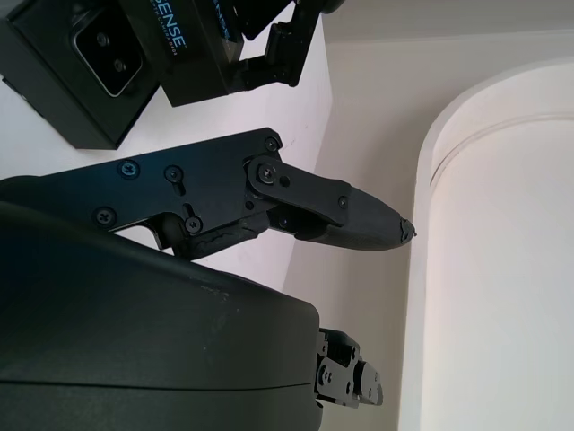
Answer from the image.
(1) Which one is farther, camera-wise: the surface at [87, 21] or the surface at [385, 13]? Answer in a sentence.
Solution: I think the surface at [385, 13].
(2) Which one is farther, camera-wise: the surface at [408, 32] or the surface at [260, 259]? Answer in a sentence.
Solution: I think the surface at [408, 32].
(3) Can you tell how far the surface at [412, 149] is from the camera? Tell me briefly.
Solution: Roughly 115.6 cm.
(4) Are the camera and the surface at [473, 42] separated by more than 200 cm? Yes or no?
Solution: No.
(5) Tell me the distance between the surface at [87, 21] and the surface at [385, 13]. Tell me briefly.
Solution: 129.7 cm
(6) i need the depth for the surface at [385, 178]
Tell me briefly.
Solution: Around 113.4 cm.
